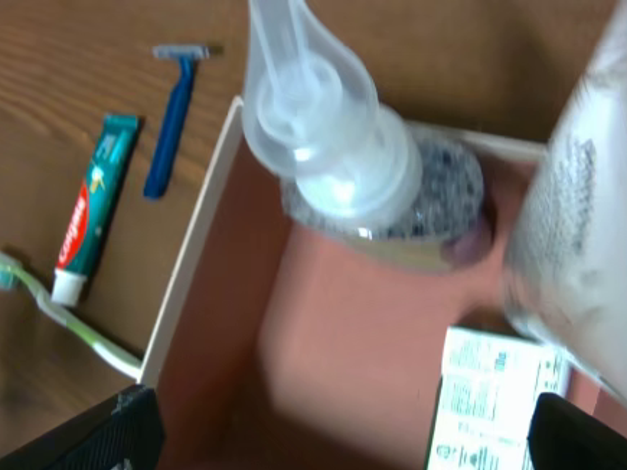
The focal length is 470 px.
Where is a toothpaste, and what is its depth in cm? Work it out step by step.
Position in the image: (78, 254)
Opposite edges: (63, 304), (122, 116)
Span in pixels = √((122 - 63)² + (304 - 116)²) = 197 px
Real span ≈ 14.6 cm
Distance from the camera = focal length · real span / span in pixels = 470 · 14.6 / 197 = 34.8 cm
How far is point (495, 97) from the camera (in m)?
0.27
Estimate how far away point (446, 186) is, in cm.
16.7
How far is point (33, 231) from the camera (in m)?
0.37
